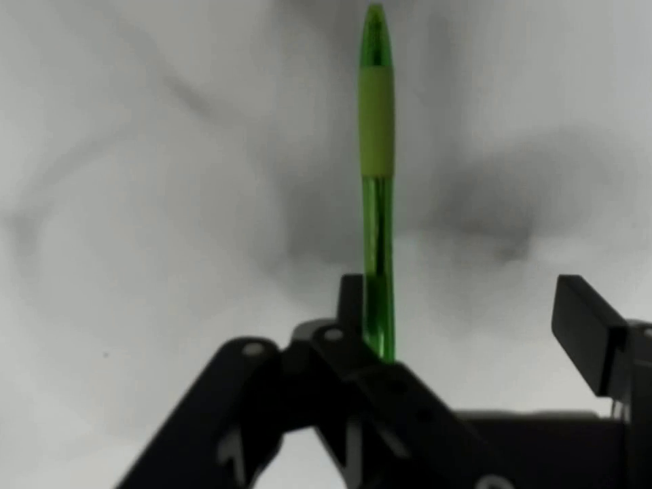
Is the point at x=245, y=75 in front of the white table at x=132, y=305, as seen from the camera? yes
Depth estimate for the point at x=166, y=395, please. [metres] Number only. 0.226
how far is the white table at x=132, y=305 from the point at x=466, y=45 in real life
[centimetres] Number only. 16.1
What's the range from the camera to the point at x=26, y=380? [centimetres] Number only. 22.6
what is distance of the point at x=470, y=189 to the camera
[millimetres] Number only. 183
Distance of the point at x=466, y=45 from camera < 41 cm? yes
